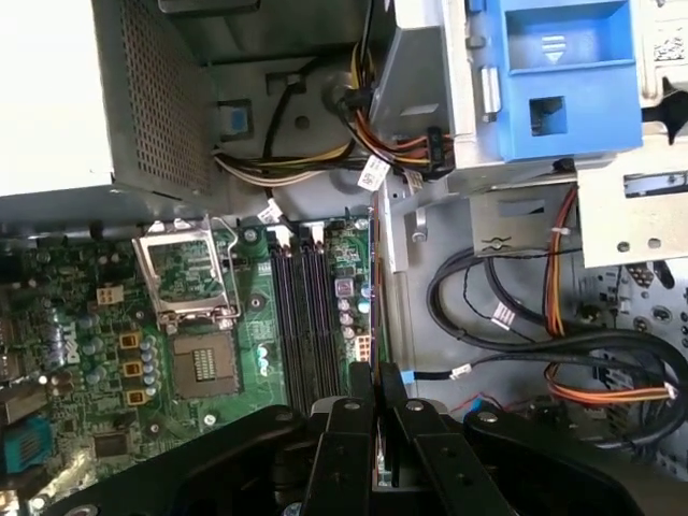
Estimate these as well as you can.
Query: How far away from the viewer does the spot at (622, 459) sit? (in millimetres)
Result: About 87 mm
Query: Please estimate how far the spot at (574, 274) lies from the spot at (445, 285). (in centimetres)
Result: About 9 cm
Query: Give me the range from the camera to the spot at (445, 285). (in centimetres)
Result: About 29 cm
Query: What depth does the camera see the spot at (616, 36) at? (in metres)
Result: About 0.12 m
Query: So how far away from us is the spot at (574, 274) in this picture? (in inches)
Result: About 12 in
